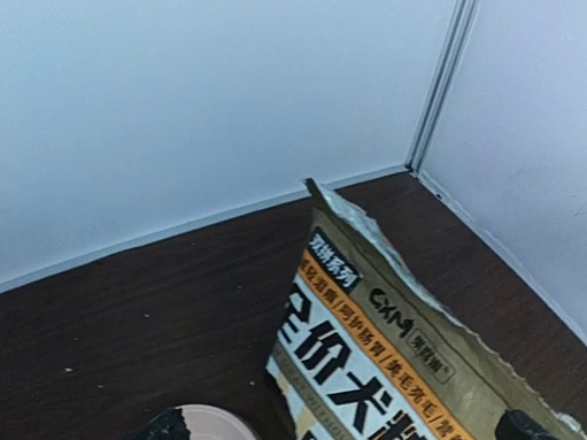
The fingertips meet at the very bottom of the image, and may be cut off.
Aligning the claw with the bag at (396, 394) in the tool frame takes 3.6 cm to the right and 10.9 cm down.
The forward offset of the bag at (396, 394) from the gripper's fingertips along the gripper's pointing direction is 11.5 cm.
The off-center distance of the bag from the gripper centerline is 3.6 cm to the right.
